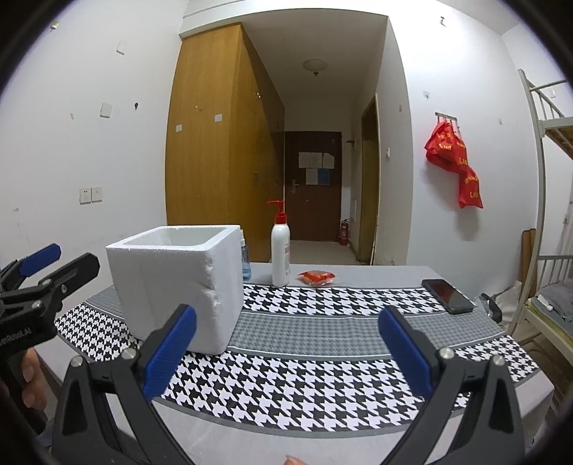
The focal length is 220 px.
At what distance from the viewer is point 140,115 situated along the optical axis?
111.5 centimetres

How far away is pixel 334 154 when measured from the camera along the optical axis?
12.154 feet

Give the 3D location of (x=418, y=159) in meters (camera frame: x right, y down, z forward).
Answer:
(0.864, -0.556, 1.185)

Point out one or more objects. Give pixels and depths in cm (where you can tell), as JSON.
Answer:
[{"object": "black phone", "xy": [448, 296], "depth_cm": 39.7}, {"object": "small red soft packet", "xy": [316, 277], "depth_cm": 51.9}, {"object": "small blue bottle", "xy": [245, 267]}]

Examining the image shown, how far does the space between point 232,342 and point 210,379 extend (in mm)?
86

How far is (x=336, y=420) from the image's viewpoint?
0.176 metres

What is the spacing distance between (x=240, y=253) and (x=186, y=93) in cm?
175.6

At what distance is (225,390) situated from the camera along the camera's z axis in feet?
0.711

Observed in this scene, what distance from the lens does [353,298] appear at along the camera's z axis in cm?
45.4

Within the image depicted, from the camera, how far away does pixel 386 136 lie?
168.7 cm

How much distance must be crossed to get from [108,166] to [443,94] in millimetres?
2328

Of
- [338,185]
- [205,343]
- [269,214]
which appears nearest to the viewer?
[205,343]

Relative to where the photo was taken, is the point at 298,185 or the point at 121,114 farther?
the point at 298,185

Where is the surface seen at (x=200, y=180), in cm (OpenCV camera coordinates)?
(-66.1, -48.3, 153.5)

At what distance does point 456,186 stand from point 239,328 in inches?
63.51

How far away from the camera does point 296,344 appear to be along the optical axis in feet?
1.033

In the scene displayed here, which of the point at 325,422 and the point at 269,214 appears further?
the point at 269,214

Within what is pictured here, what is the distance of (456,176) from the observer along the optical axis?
1155 mm
